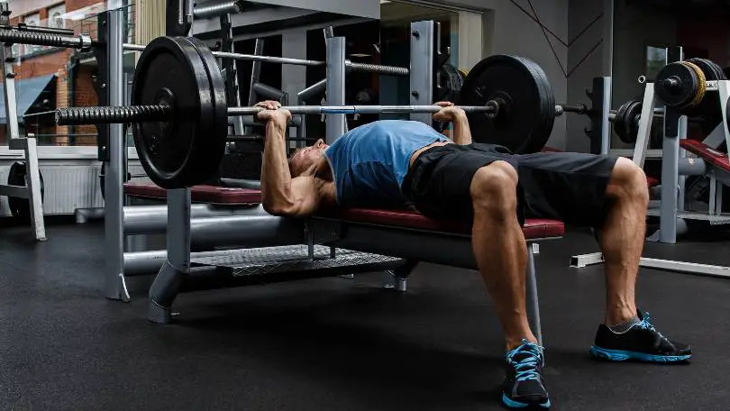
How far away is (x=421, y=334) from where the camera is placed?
2.24m

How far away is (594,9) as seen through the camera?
771 centimetres

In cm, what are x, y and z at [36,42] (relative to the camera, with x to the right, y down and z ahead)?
(-115, -57, 259)

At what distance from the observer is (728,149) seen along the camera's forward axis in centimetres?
432

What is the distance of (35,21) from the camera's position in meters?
5.65

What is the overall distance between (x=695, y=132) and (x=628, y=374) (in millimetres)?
6084

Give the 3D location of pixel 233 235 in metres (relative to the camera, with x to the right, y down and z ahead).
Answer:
(-0.46, 0.11, 2.62)

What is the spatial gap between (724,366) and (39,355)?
1.79 m

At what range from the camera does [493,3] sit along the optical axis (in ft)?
23.8

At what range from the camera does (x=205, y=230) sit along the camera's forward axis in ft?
8.43

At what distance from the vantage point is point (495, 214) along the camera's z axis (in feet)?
5.52

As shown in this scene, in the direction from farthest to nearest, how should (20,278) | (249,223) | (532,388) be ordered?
(20,278)
(249,223)
(532,388)

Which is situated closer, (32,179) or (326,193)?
(326,193)

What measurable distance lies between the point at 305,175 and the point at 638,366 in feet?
3.67

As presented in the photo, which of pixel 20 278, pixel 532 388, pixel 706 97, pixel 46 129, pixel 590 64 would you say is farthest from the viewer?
pixel 590 64

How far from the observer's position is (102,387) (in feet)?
5.56

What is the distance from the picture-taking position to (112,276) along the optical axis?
275 cm

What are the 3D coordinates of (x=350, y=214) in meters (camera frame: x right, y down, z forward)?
(-0.04, 0.03, 2.21)

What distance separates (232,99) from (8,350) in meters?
1.91

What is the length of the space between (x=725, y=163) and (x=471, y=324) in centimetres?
306

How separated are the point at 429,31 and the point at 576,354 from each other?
1.44 metres

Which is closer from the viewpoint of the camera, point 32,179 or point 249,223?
point 249,223

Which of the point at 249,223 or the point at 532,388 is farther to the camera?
the point at 249,223
